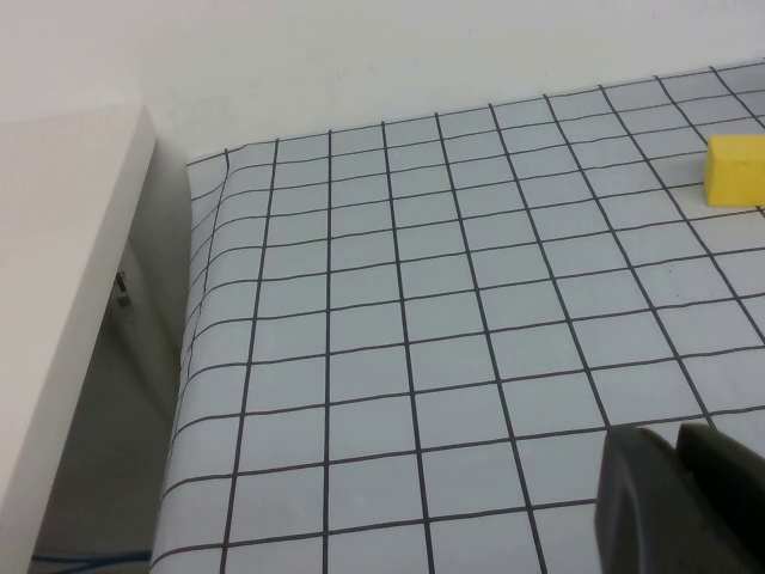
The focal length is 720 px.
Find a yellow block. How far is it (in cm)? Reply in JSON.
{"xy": [734, 176], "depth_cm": 53.8}
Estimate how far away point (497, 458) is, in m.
0.405
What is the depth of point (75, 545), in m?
1.128
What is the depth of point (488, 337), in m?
0.481
